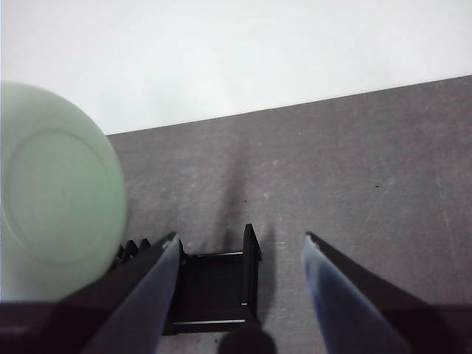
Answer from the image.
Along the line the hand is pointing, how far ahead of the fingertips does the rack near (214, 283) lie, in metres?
Roughly 0.288m
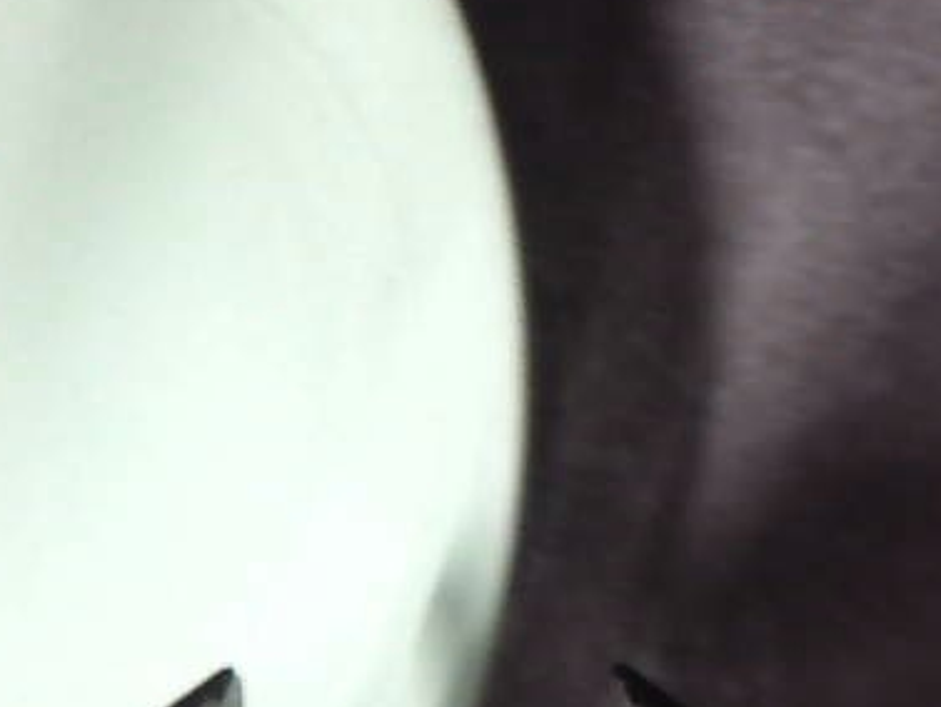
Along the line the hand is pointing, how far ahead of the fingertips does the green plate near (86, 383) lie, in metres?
Roughly 0.073m
